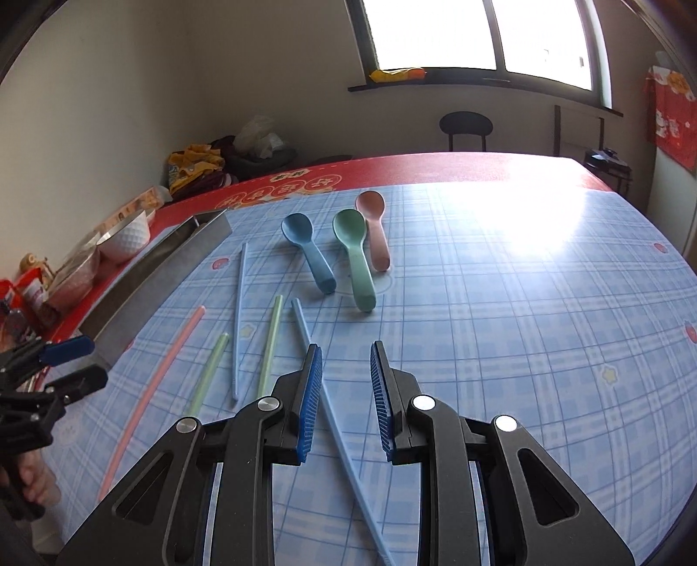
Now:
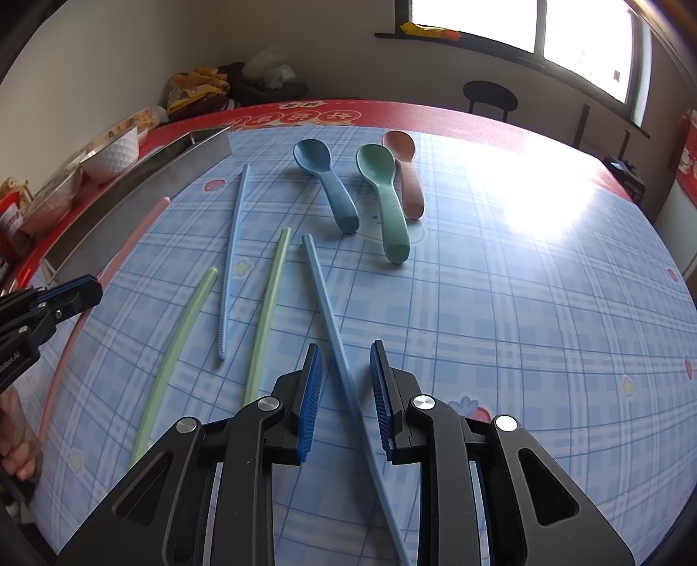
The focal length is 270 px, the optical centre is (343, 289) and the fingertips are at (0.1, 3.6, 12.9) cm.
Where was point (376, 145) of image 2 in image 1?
[350, 210]
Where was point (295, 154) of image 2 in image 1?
[283, 229]
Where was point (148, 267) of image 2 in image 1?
[173, 336]
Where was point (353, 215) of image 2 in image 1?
[330, 278]
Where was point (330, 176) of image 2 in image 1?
[311, 246]
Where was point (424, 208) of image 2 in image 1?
[390, 260]
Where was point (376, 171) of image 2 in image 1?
[350, 234]
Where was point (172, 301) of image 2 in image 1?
[195, 361]
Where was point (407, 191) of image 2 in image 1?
[375, 248]
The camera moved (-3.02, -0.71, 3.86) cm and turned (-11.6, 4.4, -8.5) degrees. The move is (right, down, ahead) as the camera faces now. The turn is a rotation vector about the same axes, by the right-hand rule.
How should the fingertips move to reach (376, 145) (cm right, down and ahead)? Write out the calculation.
In image 1: (350, 210)
Lens distortion: too large to triangulate
Estimated depth ≈ 23.8 cm
Right of the camera ≈ 3.2 cm
Down from the camera ≈ -14.2 cm
From the fingertips = (right, down, depth) - fingertips = (3.2, -14.2, 23.8) - (0.1, 3.6, 12.9) = (3.1, -17.8, 10.9) cm
Would the fingertips close on that exact spot? no
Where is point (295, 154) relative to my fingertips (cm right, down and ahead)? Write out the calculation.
In image 1: (283, 229)
Lens distortion: too large to triangulate
Estimated depth ≈ 24.6 cm
Right of the camera ≈ -4.9 cm
Down from the camera ≈ -13.7 cm
From the fingertips = (right, down, depth) - fingertips = (-4.9, -13.7, 24.6) - (0.1, 3.6, 12.9) = (-5.0, -17.3, 11.7) cm
Would the fingertips close on that exact spot? no
